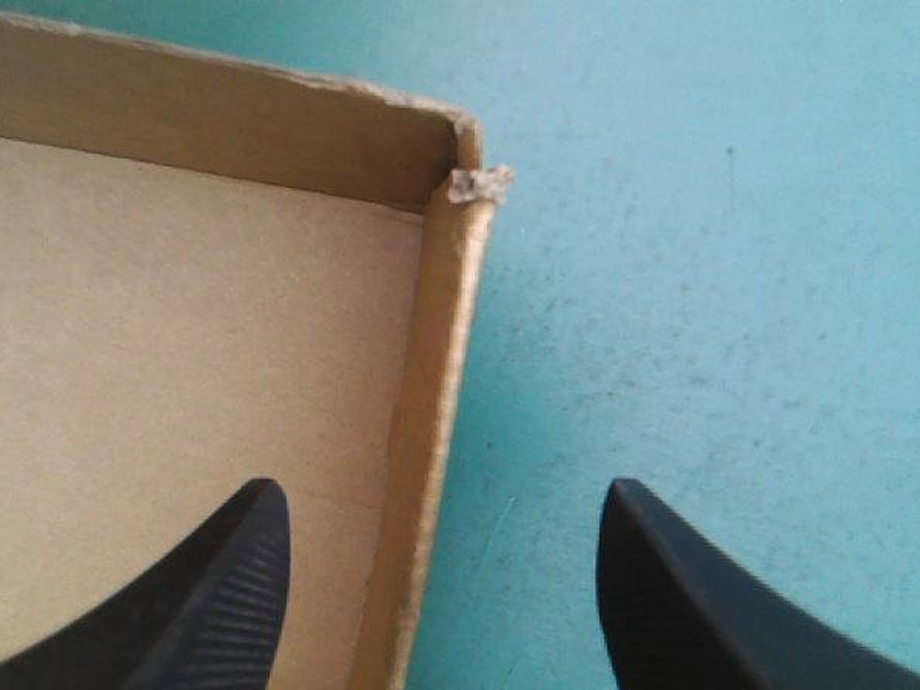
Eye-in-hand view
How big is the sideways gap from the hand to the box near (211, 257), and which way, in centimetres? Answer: Something like 7 centimetres to the left.
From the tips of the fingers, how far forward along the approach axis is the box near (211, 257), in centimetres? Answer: It's 12 centimetres.
